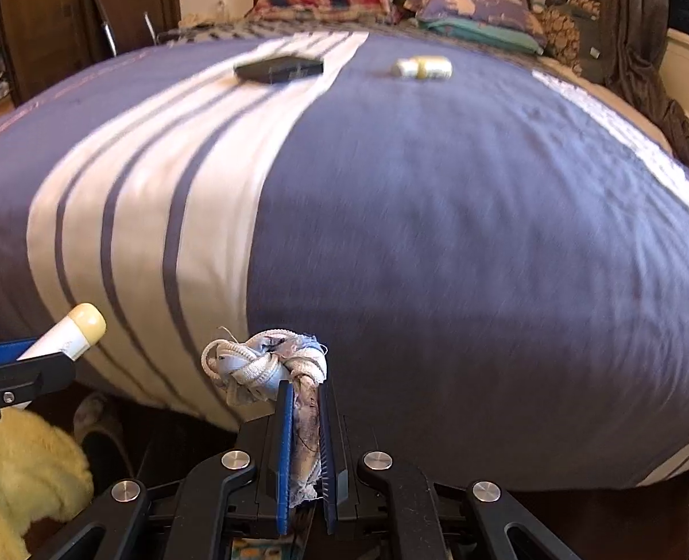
Looking through the camera, the surface at <157, 144> is about 207mm away.
In camera coordinates, the surface at <65, 100> has a depth of 406mm.
The vector from the surface at <175, 138> to the surface at <273, 320> has a length of 147mm.
From the lens, the surface at <175, 138> is about 210mm away.
The surface at <114, 239> appears at a camera distance of 178mm.
The distance from the surface at <372, 382> to the surface at <65, 100> is 646mm.
The z-distance from the camera to the surface at <273, 320> is 174mm.
Comparing the surface at <372, 382> with the surface at <22, 130>, the object at greater depth is the surface at <22, 130>.
